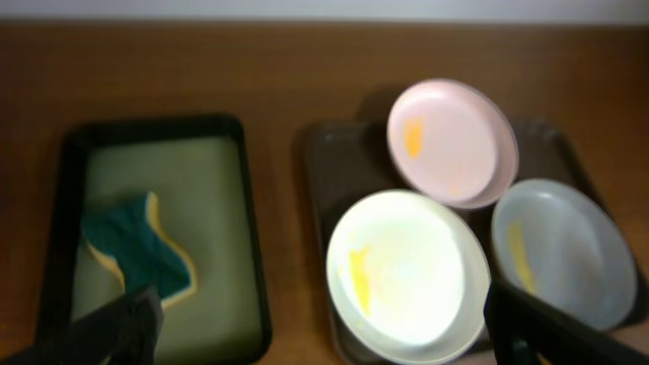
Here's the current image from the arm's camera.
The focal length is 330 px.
small black tray (x, y) = 254,252
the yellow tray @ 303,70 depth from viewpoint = can't see any yellow tray
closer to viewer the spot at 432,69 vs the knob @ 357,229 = knob not found
